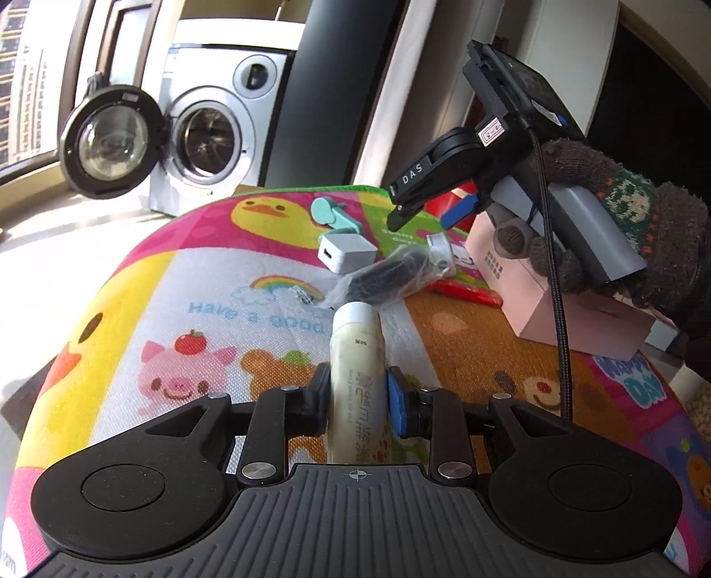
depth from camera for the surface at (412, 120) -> Roughly 129.9 centimetres
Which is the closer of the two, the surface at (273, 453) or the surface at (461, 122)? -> The surface at (273, 453)
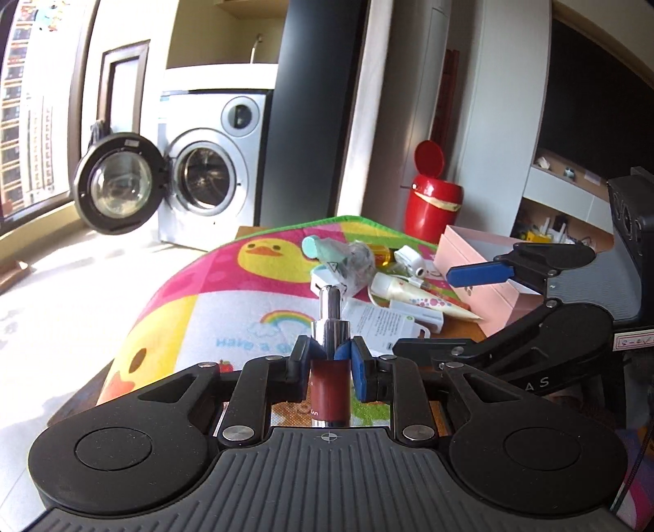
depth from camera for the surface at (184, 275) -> Roughly 36.1 centimetres
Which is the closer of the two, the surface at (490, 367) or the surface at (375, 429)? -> The surface at (375, 429)
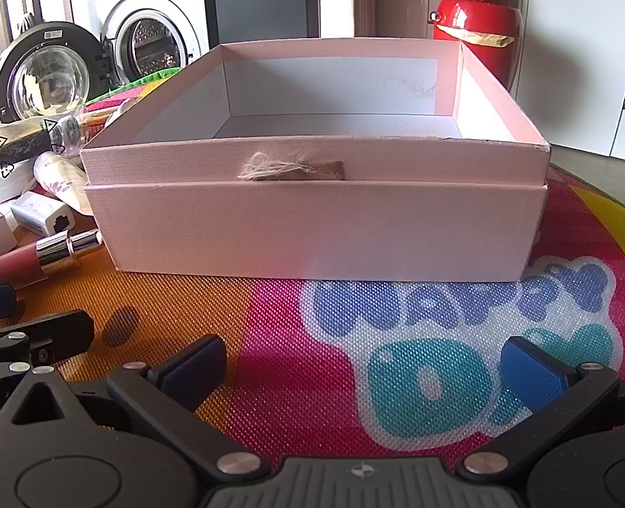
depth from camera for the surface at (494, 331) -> Roughly 15.6 centimetres
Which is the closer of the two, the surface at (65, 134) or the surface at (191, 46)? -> The surface at (65, 134)
